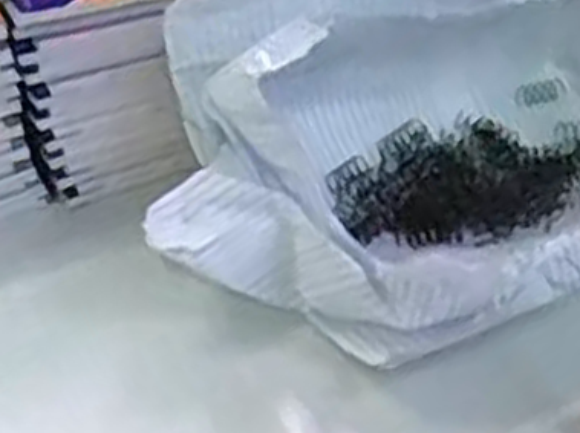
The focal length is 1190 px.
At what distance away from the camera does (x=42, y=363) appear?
0.576 metres

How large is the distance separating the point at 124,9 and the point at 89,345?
0.565 feet

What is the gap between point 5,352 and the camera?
0.581 m

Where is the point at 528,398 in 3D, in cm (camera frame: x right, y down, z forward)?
(11.5, 8.8, 56.5)

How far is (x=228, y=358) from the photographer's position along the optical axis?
1.911 feet

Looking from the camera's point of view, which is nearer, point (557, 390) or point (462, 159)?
point (557, 390)

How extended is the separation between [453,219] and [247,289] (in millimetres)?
129

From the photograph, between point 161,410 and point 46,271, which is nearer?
point 161,410

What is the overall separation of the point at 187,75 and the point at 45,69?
7.4 cm

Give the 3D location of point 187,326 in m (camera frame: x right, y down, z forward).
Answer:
(-0.051, 0.055, 0.599)

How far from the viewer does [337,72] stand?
0.649 metres

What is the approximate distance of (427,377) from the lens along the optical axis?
0.568 m

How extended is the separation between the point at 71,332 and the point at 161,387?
5.8cm

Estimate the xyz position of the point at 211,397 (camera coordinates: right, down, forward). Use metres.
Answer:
(-0.037, 0.085, 0.562)

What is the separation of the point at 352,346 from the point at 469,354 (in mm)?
59

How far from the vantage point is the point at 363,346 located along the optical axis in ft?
1.877

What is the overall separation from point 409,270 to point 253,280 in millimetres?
86

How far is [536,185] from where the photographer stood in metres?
0.683

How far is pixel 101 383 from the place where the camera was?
56.7 cm

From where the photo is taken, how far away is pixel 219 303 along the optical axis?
0.611 m

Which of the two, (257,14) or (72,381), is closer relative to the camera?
(72,381)
